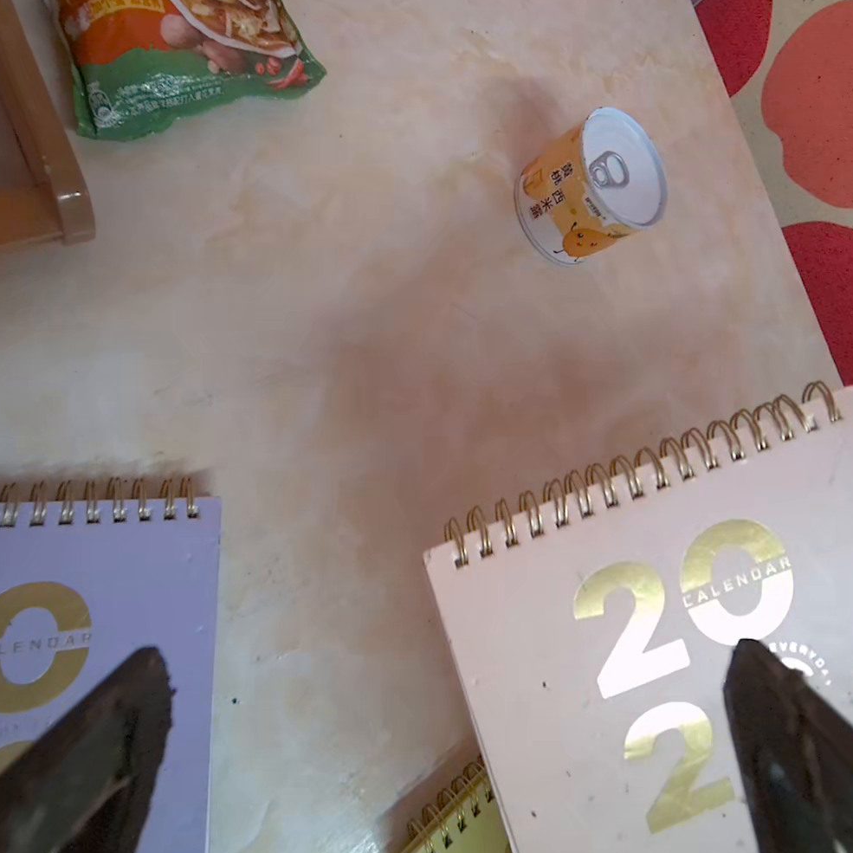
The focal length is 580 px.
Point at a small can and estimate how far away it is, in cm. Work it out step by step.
Location: (591, 190)
Endpoints: (518, 219), (656, 152)
Size in the image = sqrt((656 - 518)**2 + (219 - 152)**2) = 153 px
Actual size ~ 9.5 cm
Depth = focal length * actual size / size in the image = 580 * 9.5 / 153 = 36.0 cm
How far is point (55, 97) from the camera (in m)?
0.249
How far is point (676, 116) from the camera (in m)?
0.523
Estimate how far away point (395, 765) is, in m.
0.255
